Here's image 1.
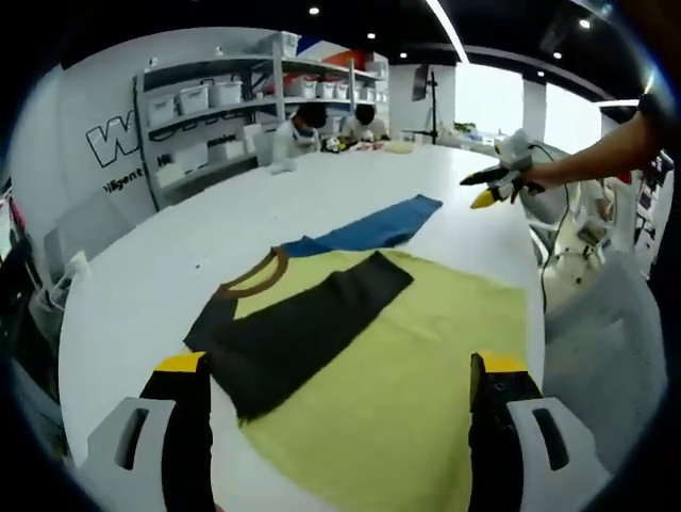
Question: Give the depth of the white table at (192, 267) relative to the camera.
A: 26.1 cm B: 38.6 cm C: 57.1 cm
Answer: B: 38.6 cm

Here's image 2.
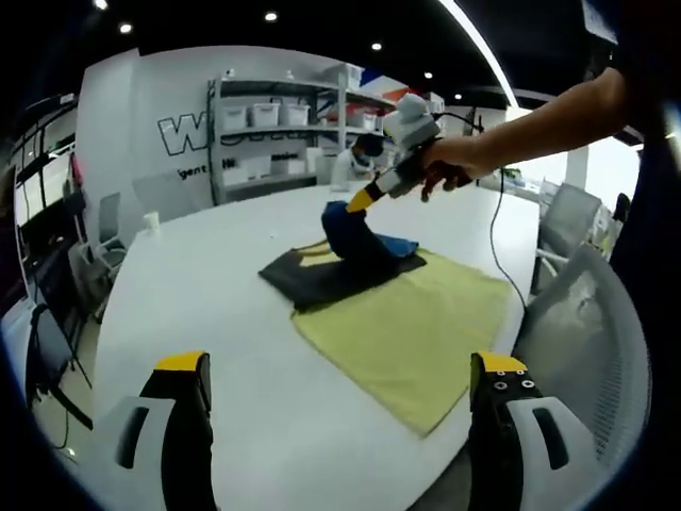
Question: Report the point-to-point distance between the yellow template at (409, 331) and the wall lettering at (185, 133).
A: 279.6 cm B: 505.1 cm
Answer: A: 279.6 cm

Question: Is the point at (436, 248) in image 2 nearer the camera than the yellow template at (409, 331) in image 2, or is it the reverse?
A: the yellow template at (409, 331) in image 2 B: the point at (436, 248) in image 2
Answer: A: the yellow template at (409, 331) in image 2

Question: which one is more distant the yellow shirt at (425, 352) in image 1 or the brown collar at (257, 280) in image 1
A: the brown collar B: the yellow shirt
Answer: A: the brown collar

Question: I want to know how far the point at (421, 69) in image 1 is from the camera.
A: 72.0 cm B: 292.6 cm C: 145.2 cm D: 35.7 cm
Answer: C: 145.2 cm

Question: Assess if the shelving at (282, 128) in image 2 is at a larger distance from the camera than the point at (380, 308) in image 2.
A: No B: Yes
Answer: B: Yes

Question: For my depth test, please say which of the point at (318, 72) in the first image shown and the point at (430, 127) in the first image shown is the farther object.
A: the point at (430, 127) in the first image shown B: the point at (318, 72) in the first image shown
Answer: B: the point at (318, 72) in the first image shown

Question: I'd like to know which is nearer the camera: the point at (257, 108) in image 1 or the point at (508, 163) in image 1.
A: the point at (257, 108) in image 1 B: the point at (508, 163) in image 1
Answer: B: the point at (508, 163) in image 1

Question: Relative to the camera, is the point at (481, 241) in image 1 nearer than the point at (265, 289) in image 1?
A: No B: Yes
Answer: A: No

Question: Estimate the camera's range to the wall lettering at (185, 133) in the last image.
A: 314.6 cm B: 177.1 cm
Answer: B: 177.1 cm

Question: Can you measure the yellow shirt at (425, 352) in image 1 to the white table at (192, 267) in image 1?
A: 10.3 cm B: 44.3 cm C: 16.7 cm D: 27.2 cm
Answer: B: 44.3 cm

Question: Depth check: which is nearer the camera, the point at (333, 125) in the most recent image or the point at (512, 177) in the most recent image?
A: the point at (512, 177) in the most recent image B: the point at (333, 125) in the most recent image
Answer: B: the point at (333, 125) in the most recent image

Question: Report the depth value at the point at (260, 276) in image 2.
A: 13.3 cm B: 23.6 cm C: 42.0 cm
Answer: C: 42.0 cm

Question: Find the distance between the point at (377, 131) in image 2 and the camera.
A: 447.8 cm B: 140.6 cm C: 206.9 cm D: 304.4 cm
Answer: D: 304.4 cm

